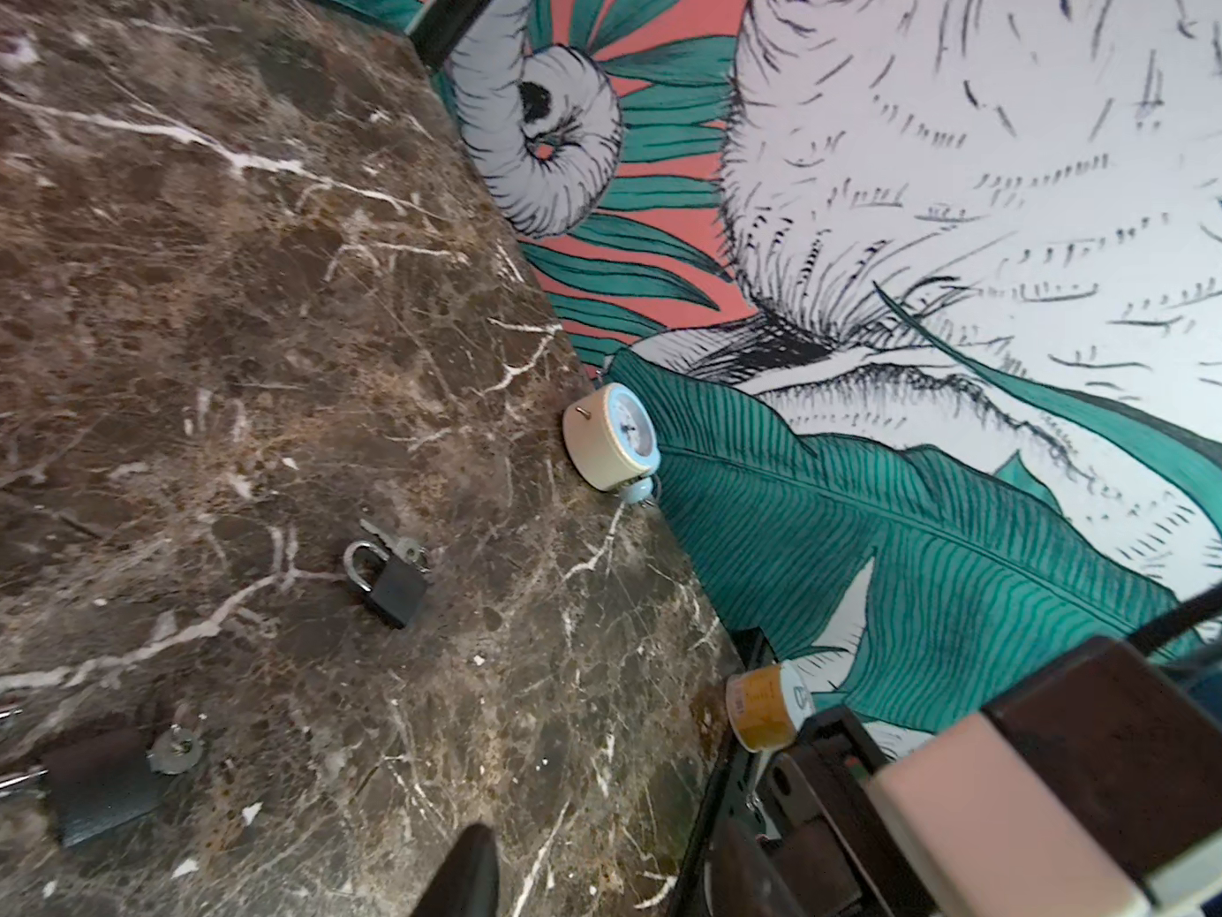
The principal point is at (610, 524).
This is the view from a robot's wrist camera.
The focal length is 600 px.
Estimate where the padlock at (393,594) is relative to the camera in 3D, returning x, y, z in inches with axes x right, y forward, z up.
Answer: (-4.5, 13.3, -1.7)
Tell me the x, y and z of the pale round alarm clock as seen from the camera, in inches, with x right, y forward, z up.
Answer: (0.3, 20.5, 2.9)
